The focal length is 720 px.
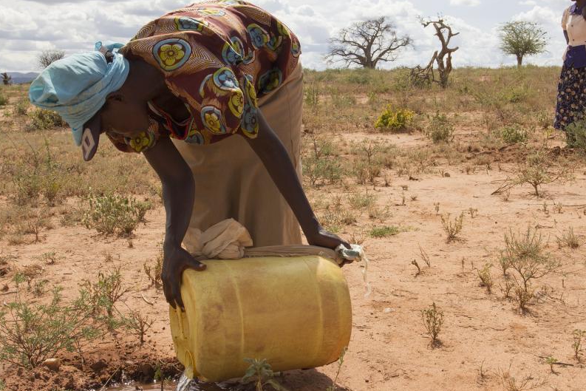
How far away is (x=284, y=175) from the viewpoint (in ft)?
8.11

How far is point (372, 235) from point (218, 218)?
1928mm

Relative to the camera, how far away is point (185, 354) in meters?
2.68

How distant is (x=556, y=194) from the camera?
553 centimetres

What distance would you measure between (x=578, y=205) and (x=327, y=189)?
6.93 ft

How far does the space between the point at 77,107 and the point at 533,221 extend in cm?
351

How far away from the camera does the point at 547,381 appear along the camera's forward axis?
8.80 ft

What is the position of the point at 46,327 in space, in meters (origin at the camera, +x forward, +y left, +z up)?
(3.07, 1.02, -0.55)

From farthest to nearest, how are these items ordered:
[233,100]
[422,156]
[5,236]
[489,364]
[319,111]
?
1. [319,111]
2. [422,156]
3. [5,236]
4. [489,364]
5. [233,100]

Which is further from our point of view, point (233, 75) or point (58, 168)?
point (58, 168)

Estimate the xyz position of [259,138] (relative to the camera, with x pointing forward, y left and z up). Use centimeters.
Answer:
(242, 11, 19)

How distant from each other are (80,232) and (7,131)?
6649 mm

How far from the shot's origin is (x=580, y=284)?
11.9 ft

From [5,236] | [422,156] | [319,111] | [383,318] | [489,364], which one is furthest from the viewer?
[319,111]

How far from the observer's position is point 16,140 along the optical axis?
32.6ft

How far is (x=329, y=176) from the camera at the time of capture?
6.50 meters

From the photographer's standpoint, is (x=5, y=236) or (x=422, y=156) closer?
(x=5, y=236)

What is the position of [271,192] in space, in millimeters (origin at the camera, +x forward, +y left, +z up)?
(2895, 85, 12)

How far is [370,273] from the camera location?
405cm

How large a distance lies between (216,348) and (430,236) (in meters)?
2.56

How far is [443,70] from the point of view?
45.6ft

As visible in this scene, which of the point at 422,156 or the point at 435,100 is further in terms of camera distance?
the point at 435,100

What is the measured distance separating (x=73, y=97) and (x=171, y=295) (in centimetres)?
77
